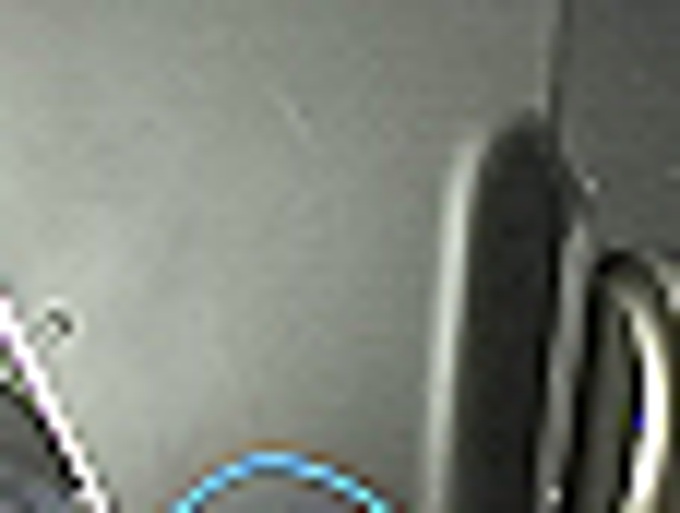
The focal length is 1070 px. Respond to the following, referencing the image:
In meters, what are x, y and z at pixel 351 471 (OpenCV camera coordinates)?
(0.005, 0.078, 0.383)

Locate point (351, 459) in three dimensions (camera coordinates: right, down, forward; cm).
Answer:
(0.5, 7.3, 38.4)

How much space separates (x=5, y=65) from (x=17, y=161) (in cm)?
3.3

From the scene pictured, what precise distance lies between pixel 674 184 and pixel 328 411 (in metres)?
0.187

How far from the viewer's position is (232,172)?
395 millimetres

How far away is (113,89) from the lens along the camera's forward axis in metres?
0.392

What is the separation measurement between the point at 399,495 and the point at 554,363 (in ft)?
0.245

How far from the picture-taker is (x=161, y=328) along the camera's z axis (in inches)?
14.98

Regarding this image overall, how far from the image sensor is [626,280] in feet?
1.179

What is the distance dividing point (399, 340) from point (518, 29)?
0.438 feet

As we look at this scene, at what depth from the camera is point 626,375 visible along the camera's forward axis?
34.7cm

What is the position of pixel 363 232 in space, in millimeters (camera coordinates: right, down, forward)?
(10, -8, 400)

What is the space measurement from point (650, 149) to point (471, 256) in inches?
4.46

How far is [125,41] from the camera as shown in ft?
1.298

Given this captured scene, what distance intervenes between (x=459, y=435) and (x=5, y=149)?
0.186 metres

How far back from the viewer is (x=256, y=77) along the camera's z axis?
1.322 ft

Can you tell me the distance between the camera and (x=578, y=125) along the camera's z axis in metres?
0.453

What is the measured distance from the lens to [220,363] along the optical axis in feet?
1.254
